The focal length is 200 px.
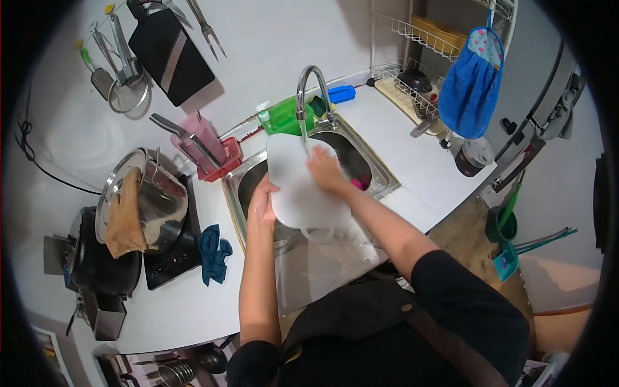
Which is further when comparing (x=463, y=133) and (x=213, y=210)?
(x=213, y=210)

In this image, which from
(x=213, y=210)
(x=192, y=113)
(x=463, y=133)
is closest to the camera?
(x=463, y=133)

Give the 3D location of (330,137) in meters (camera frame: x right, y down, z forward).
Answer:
(0.079, -0.234, 0.652)

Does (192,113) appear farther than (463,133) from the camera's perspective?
Yes

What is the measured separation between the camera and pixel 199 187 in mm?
649

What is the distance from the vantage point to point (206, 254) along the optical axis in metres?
0.498

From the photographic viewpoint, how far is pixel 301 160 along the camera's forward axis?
0.492 meters

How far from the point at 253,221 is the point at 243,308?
0.178m

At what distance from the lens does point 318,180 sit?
0.459 metres

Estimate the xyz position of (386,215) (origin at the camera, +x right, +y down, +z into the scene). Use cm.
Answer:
(15.1, 1.9, 35.6)

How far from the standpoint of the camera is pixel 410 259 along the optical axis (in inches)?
10.83

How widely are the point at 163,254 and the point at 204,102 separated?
0.495 meters

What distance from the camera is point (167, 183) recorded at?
0.540m

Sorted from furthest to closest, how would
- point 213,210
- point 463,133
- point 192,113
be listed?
point 213,210
point 192,113
point 463,133

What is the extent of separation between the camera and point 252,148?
66.3 centimetres

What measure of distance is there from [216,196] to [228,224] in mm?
119

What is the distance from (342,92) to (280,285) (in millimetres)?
679

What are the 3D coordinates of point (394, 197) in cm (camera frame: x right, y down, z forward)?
(23.8, -2.2, 50.2)

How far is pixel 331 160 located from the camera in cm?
52.6

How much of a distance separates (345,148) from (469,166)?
0.429 m

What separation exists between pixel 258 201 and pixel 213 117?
41.6cm

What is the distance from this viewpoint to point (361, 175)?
69.3 cm
